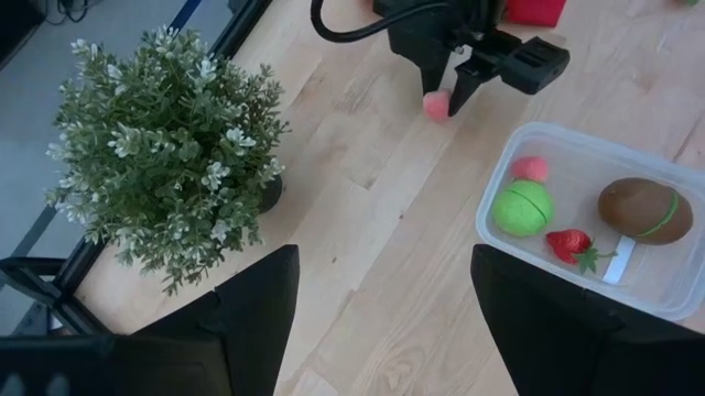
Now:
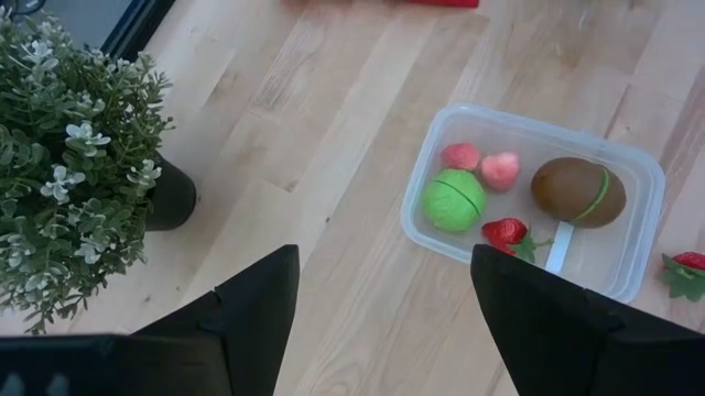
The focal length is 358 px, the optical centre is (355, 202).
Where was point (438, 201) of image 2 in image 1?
[511, 209]
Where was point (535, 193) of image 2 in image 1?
[602, 208]
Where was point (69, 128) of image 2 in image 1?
[229, 132]
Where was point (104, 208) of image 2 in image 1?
[237, 196]
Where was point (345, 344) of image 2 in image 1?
[411, 329]
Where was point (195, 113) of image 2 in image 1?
[283, 112]
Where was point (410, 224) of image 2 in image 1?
[484, 227]
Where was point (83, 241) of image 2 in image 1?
[218, 222]
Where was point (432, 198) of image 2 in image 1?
[505, 205]
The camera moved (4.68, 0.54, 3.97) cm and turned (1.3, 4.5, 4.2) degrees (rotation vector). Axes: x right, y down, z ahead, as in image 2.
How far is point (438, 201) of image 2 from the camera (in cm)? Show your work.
In image 1: (511, 209)
Lens distortion: small
Corrected for the turn = (511, 209) rotated by (-1.3, -4.5, -4.2) degrees = (479, 207)
Parallax in x = 479 − 438 = 41 px
Pixels from centre = 479 − 355 = 124 px
Depth = (focal length × move right − pixels from centre × move ahead) / parallax = (358 × 4.68 − 124 × 3.97) / 41 = (1675.44 − 492.28) / 41 = 1183.16 / 41 = 28.9 cm
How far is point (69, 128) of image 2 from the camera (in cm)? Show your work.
In image 1: (229, 132)
Lens distortion: small
Corrected for the turn = (229, 132) rotated by (-1.3, -4.5, -4.2) degrees = (192, 149)
Parallax in x = 192 − 69 = 123 px
Pixels from centre = 192 − 355 = -163 px
Depth = (focal length × move right − pixels from centre × move ahead) / parallax = (358 × 4.68 − (-163) × 3.97) / 123 = (1675.44 − (-647.11)) / 123 = 2322.55 / 123 = 18.9 cm
